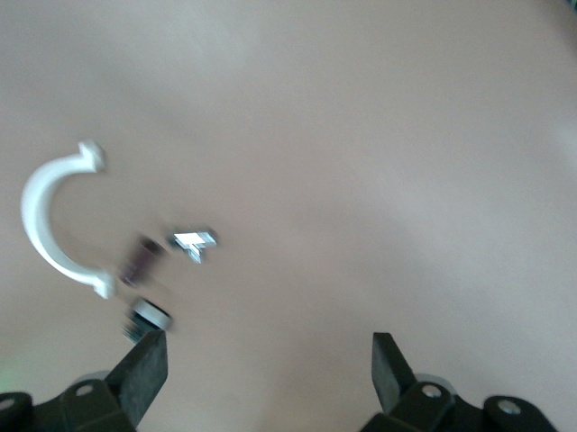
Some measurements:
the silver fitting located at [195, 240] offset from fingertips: Left by 114 millimetres; up by 10 millimetres; forward by 287 millimetres.
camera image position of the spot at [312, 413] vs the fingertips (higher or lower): Lower.
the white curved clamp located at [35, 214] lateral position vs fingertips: Left by 318 millimetres.
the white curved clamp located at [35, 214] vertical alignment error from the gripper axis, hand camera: Up by 44 millimetres.
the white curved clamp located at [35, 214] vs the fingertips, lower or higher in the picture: Higher.
